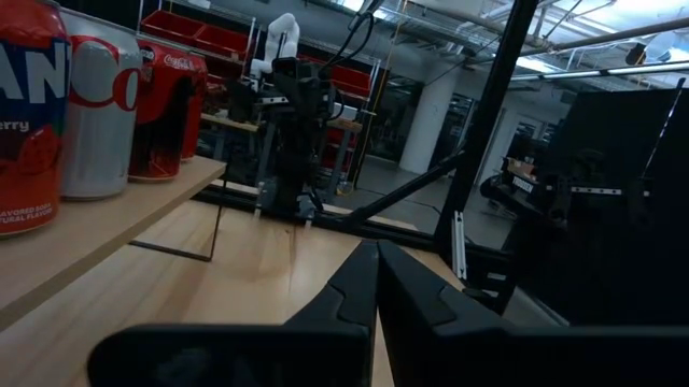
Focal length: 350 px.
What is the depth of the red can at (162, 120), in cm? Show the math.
Real size ≈ 11.5 cm
Edges: (158, 180), (168, 47)
Size in the image = √((168 - 158)² + (180 - 47)²) = 133 px
Distance = focal length × real size / size in the image = 350 × 11.5 / 133 = 30.3 cm
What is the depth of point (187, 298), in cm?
40.5
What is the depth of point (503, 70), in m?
0.733
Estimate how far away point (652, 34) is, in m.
3.858
